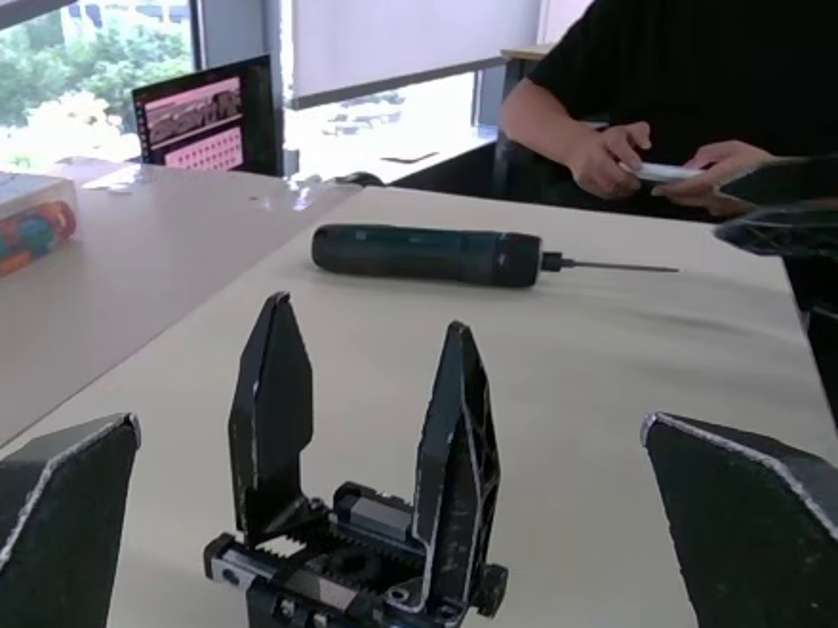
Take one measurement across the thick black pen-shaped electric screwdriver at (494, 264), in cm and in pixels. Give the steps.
True span ≈ 3.8 cm
Opposite edges: (493, 286), (496, 233)
Apparent span = sqrt((496 - 493)^2 + (286 - 233)^2) = 53 px
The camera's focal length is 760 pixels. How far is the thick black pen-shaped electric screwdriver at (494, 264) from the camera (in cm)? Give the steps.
Distance = focal length * true span / apparent span = 760 * 3.8 / 53 = 54.5 cm
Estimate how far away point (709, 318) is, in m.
0.507
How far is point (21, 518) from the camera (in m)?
0.070
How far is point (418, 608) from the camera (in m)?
0.198
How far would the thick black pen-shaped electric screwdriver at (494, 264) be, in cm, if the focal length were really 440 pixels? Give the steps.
Distance = focal length * true span / apparent span = 440 * 3.8 / 53 = 31.5 cm
